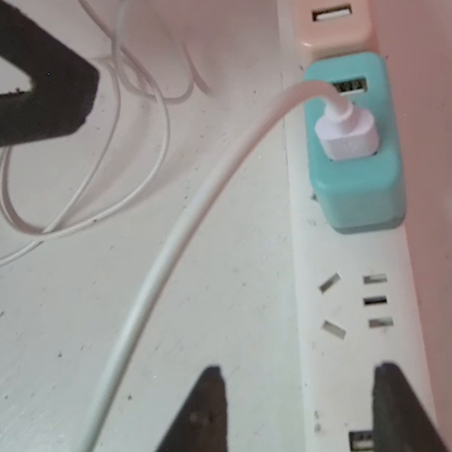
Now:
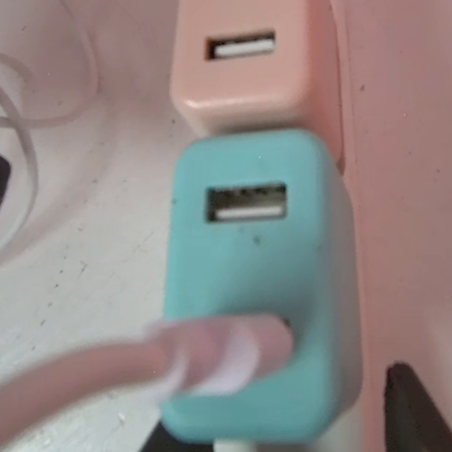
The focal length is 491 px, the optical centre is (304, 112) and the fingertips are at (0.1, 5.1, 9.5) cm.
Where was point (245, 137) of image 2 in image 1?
[340, 57]
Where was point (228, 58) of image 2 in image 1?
[324, 20]
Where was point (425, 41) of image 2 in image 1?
[425, 23]
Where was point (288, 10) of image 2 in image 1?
out of view
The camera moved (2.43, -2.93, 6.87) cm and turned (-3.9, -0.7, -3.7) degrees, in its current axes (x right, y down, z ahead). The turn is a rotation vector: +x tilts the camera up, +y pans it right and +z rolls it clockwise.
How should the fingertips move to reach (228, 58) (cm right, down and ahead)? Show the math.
Same point in image 1: (324, 20)
Lens distortion: small
Without the rotation = (324, 20) rotated by (3.9, 0.7, 3.7) degrees = (337, -13)
Disparity in x = 337 - 228 = 109 px
Pixels from centre = 337 - 304 = 33 px
Depth = (focal length * move right - pixels from centre * move ahead) / disparity = (491 * 2.43 - 33 * 6.87) / 109 = (1193.13 - 226.71) / 109 = 966.42 / 109 = 8.9 cm
Right of the camera = (x - centre x) * depth / focal length = (228 - 304) * 8.9 / 491 = -1.4 cm
Down from the camera = (y - centre y) * depth / focal length = (58 - 112) * 8.9 / 491 = -1.0 cm
From the fingertips = (right, down, depth) - fingertips = (-1.4, -1.0, 8.9) - (0.1, 5.1, 9.5) = (-1.5, -6.1, -0.6) cm
Would closing now pinch that exact spot? no
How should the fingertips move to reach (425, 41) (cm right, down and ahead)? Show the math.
Same point in image 1: (425, 23)
Lens distortion: small, but non-square pixels can throw off triangulation
Depth by eye ~ 15.8 cm
Right of the camera = (x - centre x) * depth / focal length = (425 - 304) * 15.8 / 491 = 3.9 cm
Down from the camera = (y - centre y) * depth / focal length = (41 - 112) * 15.8 / 491 = -2.3 cm
From the fingertips = (right, down, depth) - fingertips = (3.9, -2.3, 15.8) - (0.1, 5.1, 9.5) = (3.8, -7.4, 6.3) cm
Would closing now pinch that exact spot? no
